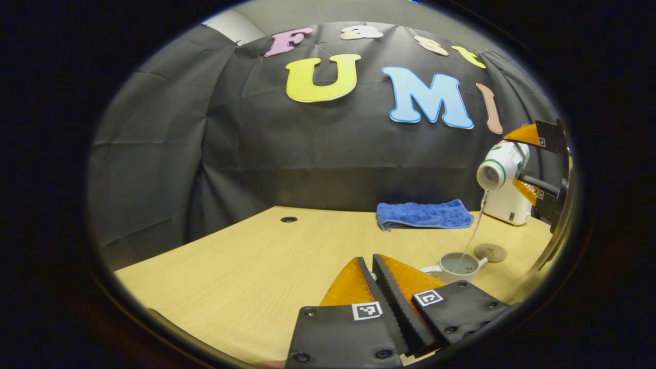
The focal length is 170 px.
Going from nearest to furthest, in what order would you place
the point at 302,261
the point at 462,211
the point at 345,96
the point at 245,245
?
the point at 302,261
the point at 245,245
the point at 462,211
the point at 345,96

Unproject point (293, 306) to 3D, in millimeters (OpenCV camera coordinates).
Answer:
(-46, 180, 156)

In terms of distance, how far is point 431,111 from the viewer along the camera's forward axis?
0.48 meters

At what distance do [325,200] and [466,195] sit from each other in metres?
0.62

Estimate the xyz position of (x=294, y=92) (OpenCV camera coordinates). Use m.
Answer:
(-0.144, -0.465, 0.588)

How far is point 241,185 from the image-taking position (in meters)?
0.69

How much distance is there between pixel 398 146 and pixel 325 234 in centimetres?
43.8

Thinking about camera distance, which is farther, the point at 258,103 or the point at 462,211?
the point at 258,103

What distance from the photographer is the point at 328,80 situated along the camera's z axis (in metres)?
0.57

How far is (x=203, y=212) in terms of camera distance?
676 millimetres

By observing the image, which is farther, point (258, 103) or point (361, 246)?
point (258, 103)

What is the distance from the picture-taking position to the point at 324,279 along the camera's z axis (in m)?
0.23

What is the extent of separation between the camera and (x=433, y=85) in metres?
0.46

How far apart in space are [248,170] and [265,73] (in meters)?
0.60

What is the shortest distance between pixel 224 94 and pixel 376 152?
86.0cm

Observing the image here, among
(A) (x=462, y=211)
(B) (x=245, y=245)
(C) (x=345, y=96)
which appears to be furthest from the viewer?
(C) (x=345, y=96)

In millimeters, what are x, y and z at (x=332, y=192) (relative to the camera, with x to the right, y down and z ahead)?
(17, 29, 635)

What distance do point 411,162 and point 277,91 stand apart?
2.226 feet

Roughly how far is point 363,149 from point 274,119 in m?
0.40

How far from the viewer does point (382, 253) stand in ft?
1.01

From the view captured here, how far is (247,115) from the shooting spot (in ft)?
2.06

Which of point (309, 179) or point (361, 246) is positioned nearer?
point (361, 246)

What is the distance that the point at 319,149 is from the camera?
61.2cm
